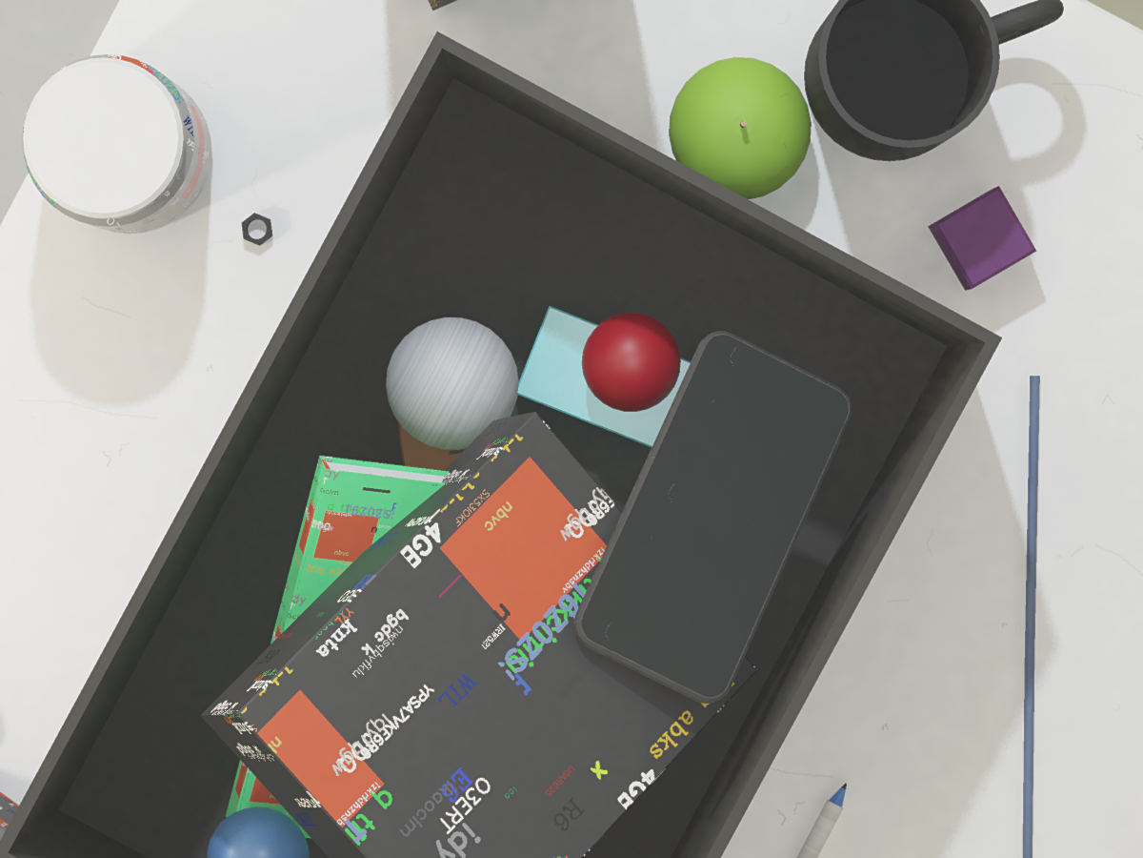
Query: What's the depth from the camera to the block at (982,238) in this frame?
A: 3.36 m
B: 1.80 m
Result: B
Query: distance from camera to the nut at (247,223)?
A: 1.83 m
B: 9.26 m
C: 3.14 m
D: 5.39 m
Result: A
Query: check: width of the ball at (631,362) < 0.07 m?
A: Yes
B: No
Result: A
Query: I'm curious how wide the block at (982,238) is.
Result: 0.04 m
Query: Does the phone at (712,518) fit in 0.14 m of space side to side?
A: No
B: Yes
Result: B
